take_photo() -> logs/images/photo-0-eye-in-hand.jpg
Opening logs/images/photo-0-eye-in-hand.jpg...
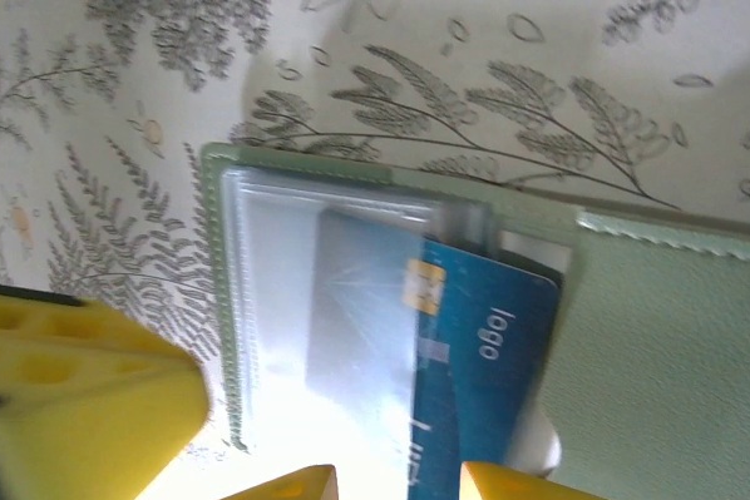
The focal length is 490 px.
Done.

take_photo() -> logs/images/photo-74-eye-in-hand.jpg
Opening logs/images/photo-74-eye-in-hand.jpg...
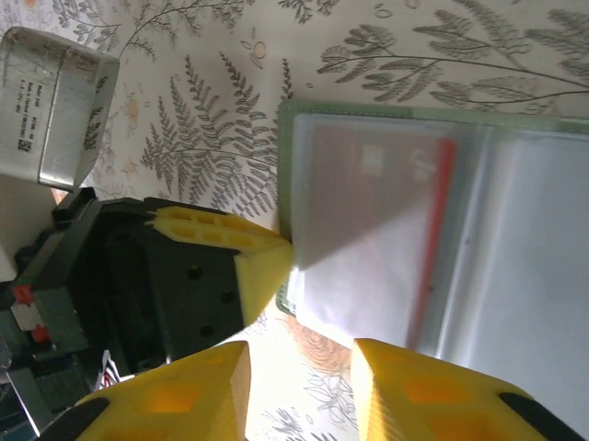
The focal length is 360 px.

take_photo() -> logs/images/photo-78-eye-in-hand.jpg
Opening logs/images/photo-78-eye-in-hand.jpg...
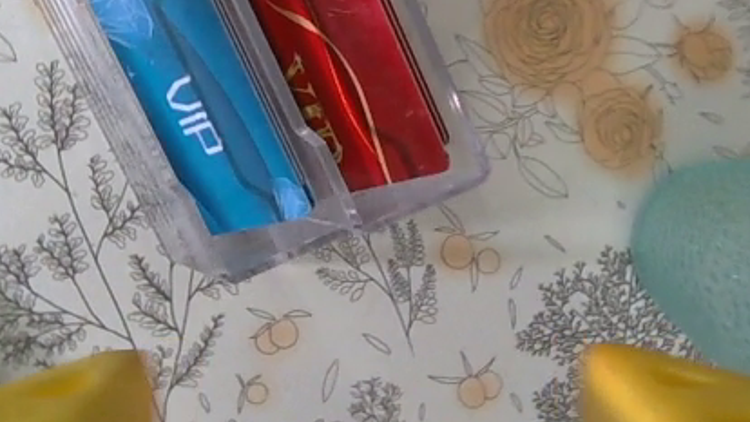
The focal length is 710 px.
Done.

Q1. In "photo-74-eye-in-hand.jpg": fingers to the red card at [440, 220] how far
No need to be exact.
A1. The separation between the fingertips and the red card at [440, 220] measures 6 cm.

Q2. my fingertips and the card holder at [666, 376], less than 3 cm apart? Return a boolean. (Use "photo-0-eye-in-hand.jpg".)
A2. False

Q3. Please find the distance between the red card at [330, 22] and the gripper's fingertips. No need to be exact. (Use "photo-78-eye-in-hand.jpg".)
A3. The gap from the gripper tips to the red card at [330, 22] is around 9 cm.

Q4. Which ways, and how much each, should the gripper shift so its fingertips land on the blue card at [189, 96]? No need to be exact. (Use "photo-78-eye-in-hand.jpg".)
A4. The TCP reaches the blue card at [189, 96] after a tool-frame translation of 4 cm left, 0 cm up and 9 cm forward.

